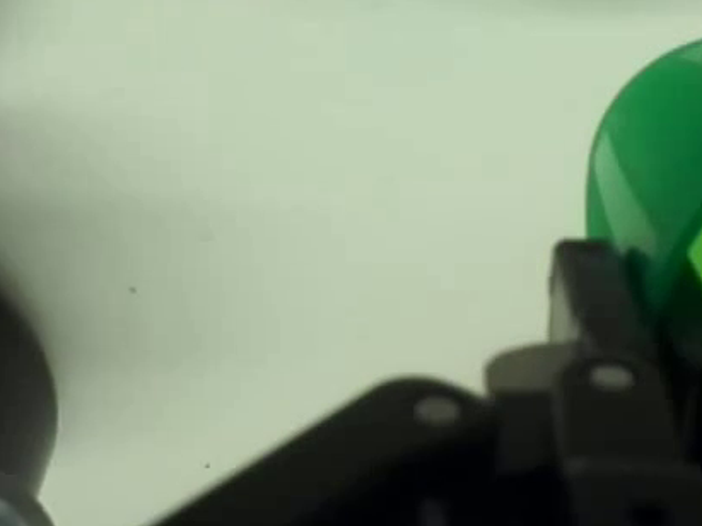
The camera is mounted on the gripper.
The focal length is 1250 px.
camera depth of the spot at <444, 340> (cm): 34.3
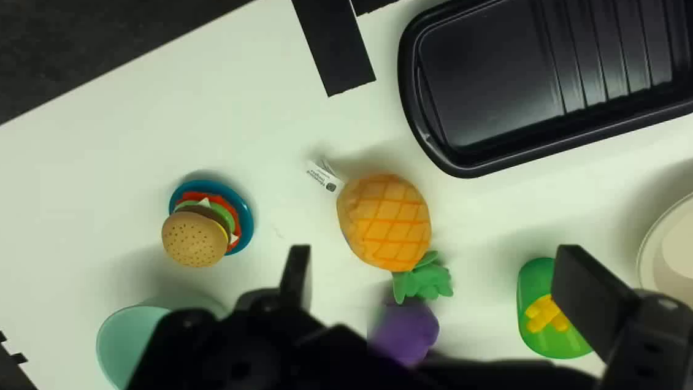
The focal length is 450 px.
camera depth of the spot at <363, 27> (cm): 41.1
